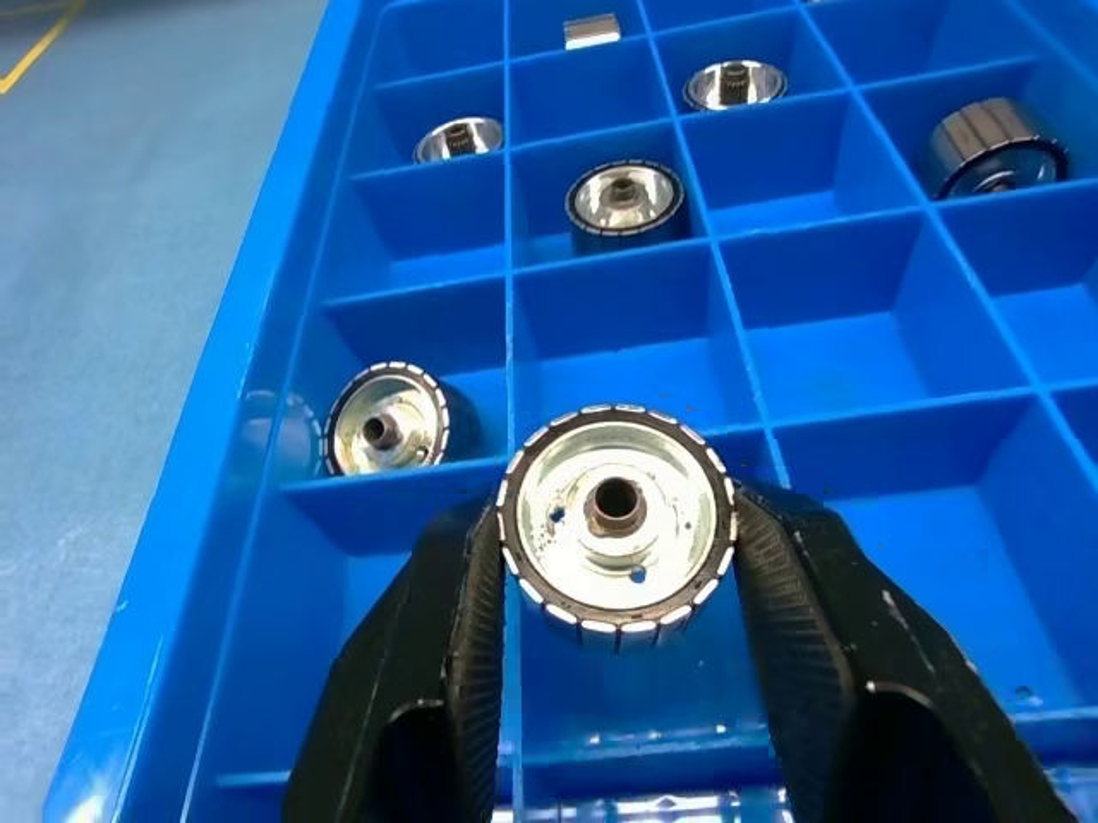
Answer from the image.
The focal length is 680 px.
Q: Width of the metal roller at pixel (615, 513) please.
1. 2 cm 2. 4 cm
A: 2.
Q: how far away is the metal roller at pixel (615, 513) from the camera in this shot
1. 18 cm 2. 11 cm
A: 2.
